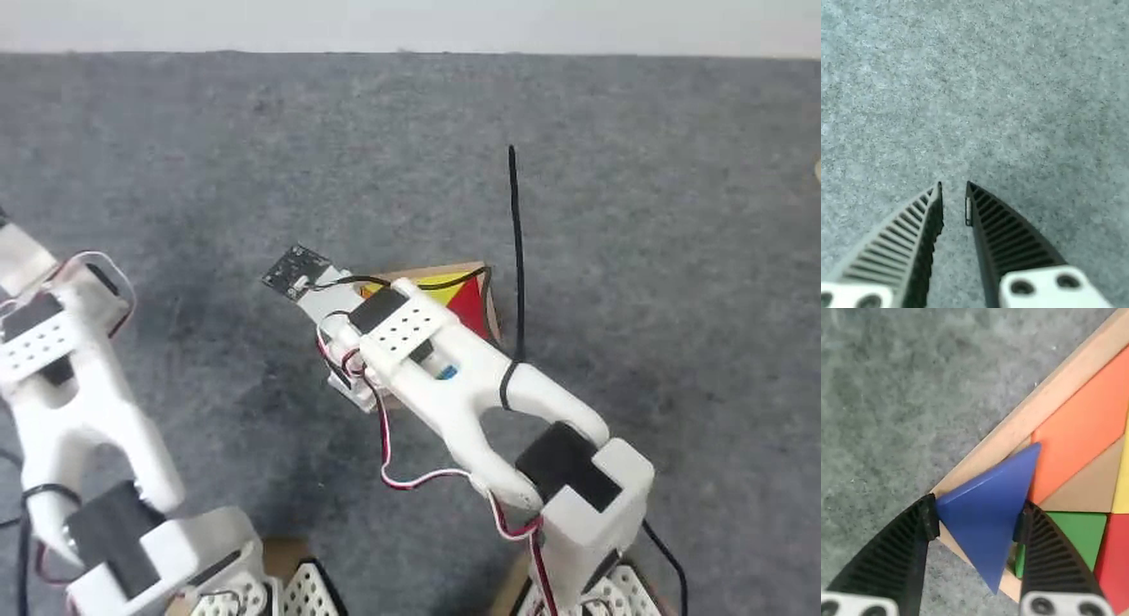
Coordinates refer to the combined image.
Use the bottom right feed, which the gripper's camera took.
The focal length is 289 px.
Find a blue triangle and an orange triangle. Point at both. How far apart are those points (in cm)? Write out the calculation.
Blue triangle: at (986, 500), depth ≈ 11.4 cm
Orange triangle: at (1086, 417), depth ≈ 11.1 cm
Difference across the image ≈ 5.0 cm
Depth difference = 11.4 - 11.1 = 0.3 cm
Distance = √(difference across the image² + depth difference²) = √(5.0² + 0.3²) = 5.0 cm
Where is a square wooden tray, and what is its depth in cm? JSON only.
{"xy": [1073, 380], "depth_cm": 10.8}
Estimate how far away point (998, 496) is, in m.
0.113
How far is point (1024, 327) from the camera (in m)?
0.108
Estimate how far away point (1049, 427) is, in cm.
11.3
